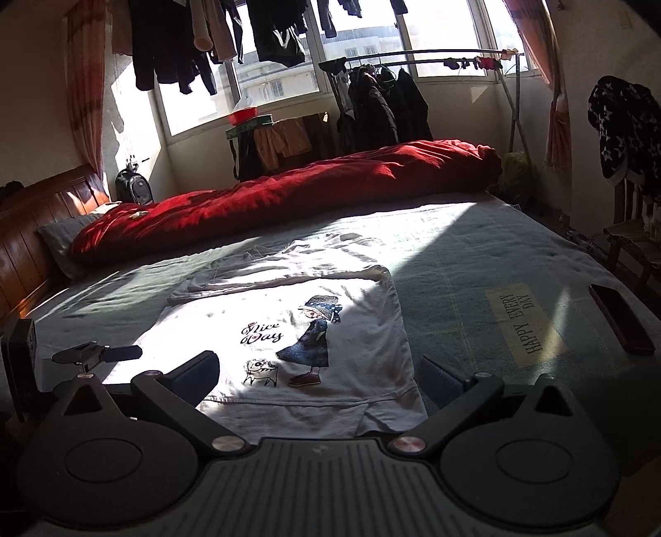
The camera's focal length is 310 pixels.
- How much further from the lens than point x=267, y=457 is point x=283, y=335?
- 0.372 m
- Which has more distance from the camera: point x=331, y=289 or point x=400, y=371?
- Point x=331, y=289
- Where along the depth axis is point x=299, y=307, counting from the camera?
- 0.479 m
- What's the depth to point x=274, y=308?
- 0.495 m
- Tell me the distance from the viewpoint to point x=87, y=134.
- 1.339 m
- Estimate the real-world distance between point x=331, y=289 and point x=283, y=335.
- 0.124 m
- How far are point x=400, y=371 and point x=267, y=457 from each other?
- 0.298 m
